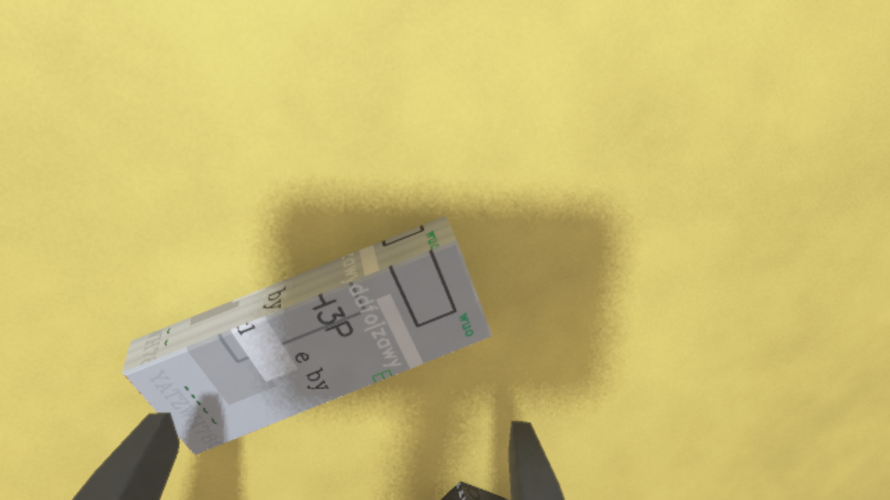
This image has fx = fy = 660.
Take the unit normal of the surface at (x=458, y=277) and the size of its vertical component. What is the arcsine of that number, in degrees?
89°
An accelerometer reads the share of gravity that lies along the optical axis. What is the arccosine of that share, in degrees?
35°
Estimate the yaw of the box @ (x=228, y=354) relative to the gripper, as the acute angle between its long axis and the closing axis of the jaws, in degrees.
19°
